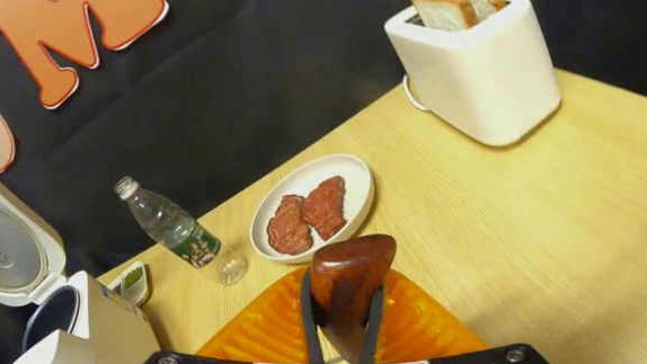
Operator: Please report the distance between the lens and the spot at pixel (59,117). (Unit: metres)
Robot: 0.618 m
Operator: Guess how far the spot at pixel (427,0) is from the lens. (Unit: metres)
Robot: 0.332 m
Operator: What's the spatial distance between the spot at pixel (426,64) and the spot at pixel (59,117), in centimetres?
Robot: 73.1 cm
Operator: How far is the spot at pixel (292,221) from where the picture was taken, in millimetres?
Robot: 511 mm
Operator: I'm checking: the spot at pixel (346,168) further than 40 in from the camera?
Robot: nope
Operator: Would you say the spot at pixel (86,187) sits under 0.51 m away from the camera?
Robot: nope
